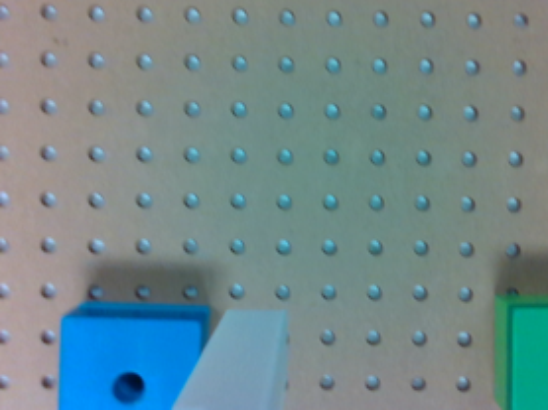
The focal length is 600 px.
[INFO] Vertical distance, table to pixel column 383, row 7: 0 centimeters
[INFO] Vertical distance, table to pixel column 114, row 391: 3 centimeters
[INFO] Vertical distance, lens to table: 33 centimeters
